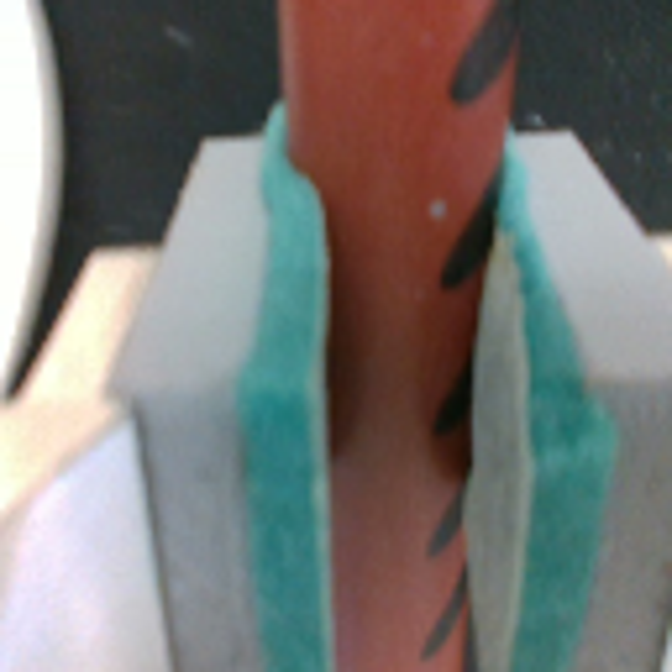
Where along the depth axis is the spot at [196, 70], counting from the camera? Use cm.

19.4 cm

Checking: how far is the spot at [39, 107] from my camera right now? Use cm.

19.1 cm

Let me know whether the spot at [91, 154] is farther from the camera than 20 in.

no

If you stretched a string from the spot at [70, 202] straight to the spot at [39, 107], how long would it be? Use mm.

24 mm

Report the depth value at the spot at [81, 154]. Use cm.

20.1 cm

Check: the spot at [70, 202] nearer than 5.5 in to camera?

no

